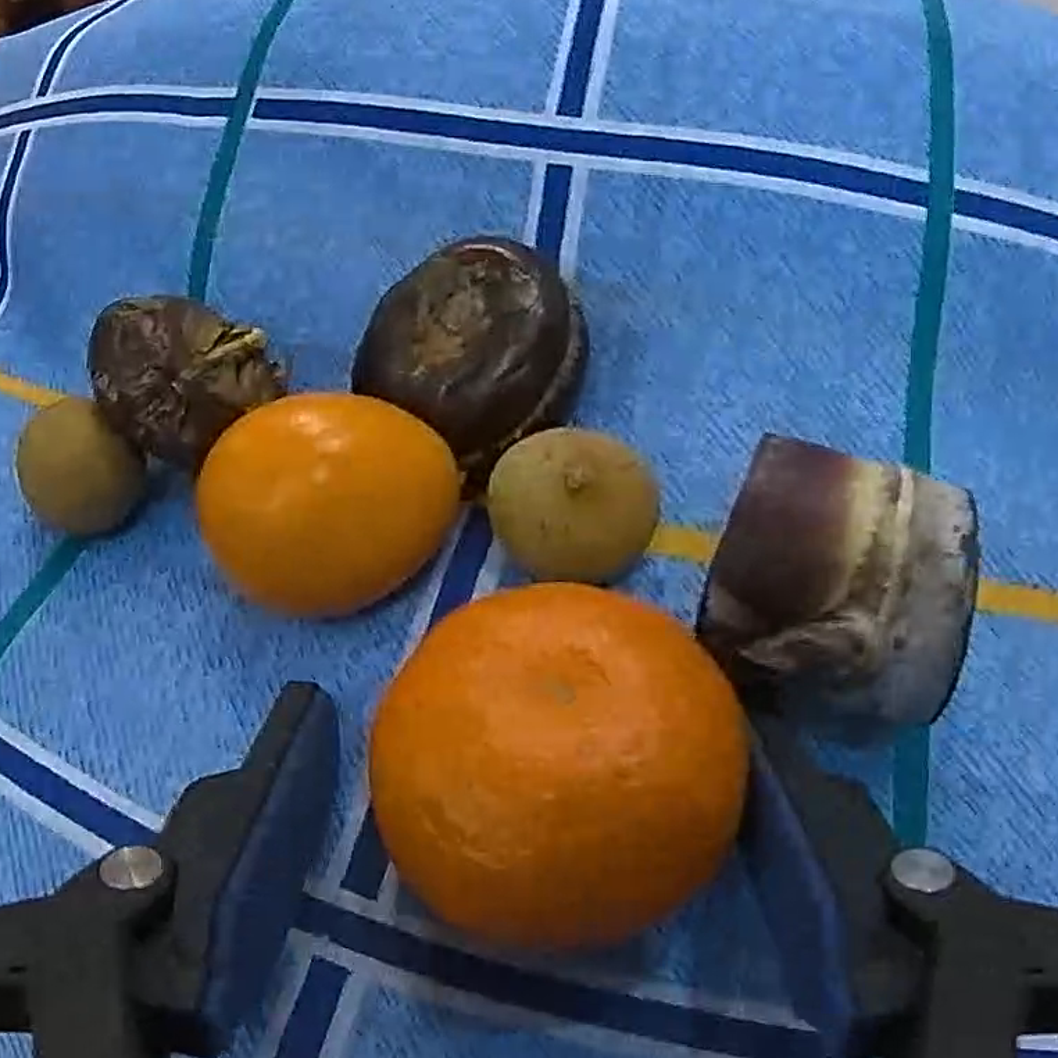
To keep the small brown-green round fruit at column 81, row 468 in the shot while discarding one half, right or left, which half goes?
right
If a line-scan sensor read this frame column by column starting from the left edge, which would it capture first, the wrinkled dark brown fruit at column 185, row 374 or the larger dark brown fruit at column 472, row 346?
the wrinkled dark brown fruit
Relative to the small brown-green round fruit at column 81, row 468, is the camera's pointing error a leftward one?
no
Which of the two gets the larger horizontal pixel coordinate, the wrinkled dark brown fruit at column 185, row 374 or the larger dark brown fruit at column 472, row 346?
the larger dark brown fruit
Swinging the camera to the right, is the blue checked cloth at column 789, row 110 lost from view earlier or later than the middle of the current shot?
later
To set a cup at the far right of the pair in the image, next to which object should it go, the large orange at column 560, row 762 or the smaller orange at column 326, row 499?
the large orange
